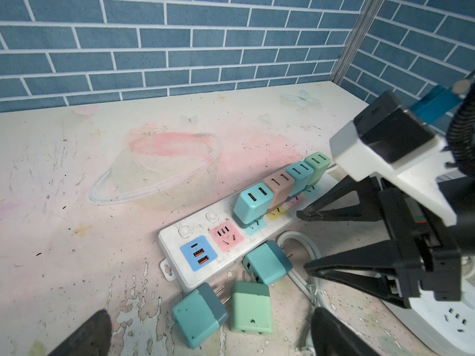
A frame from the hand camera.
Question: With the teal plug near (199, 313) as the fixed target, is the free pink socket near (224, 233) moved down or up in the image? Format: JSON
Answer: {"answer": "down"}

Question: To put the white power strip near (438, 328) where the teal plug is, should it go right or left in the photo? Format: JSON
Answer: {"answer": "left"}

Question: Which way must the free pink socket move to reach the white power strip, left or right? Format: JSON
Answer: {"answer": "right"}

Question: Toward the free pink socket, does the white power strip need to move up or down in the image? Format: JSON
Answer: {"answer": "up"}

